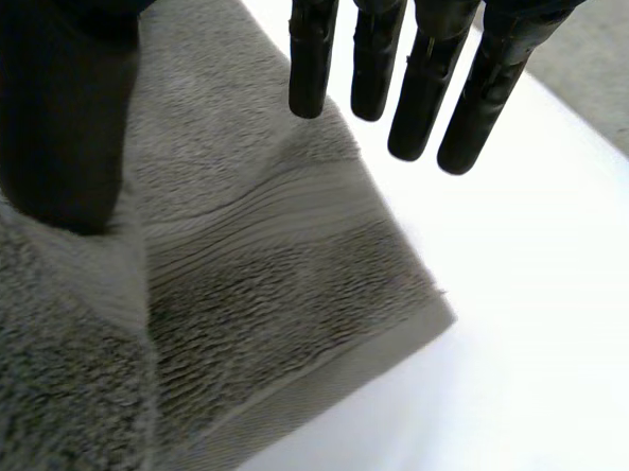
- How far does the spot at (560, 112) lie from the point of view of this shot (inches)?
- 20 inches, roughly.
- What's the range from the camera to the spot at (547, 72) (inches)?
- 21 inches.
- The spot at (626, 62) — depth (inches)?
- The spot at (626, 62) sits about 19 inches away.
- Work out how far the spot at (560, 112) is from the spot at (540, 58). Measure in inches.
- My estimate is 3 inches.
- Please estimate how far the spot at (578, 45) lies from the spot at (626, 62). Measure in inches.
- approx 2 inches
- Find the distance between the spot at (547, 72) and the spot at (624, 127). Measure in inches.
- They're about 4 inches apart.
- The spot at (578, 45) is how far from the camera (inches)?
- The depth is 20 inches.
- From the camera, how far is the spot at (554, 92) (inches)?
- 21 inches, roughly.
